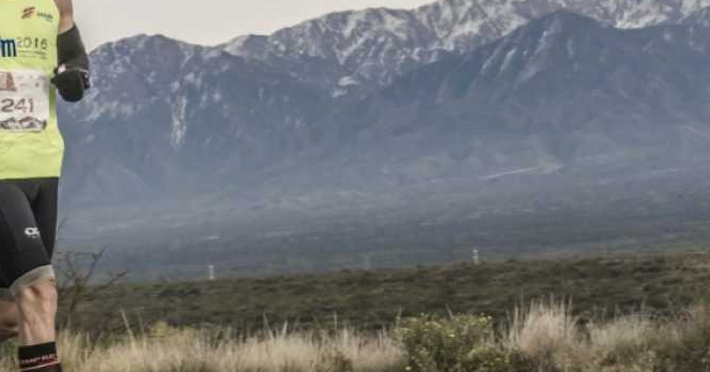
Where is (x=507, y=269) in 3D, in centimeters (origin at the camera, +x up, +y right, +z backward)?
(-298, 546, -6110)

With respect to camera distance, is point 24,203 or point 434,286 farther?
point 434,286

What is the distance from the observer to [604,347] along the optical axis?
11.6m

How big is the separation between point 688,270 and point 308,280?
5458cm

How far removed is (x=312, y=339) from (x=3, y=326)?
6479mm

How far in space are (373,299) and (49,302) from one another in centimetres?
4721

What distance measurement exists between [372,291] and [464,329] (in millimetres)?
45864

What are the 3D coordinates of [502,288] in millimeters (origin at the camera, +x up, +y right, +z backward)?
(-3229, 4632, -53773)

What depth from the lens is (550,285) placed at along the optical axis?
52.4m

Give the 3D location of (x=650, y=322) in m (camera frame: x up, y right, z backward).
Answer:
(-0.98, 2.12, -12.31)

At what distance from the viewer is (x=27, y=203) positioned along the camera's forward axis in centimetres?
673

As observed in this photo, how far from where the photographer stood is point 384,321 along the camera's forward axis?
43.5m

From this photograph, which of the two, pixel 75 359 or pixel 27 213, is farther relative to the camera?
pixel 75 359

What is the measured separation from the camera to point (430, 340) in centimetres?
1165

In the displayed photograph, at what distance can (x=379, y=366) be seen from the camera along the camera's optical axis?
11917 millimetres

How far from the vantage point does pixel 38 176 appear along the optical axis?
6.80 meters

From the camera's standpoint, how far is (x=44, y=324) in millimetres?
6755

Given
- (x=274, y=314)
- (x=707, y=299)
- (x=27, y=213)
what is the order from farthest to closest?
(x=274, y=314), (x=707, y=299), (x=27, y=213)

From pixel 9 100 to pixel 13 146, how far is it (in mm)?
183

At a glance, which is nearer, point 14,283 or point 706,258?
point 14,283

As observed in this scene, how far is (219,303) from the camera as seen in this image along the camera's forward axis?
59761 millimetres

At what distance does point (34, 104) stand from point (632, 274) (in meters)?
48.4

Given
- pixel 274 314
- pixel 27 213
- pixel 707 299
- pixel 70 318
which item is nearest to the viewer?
pixel 27 213
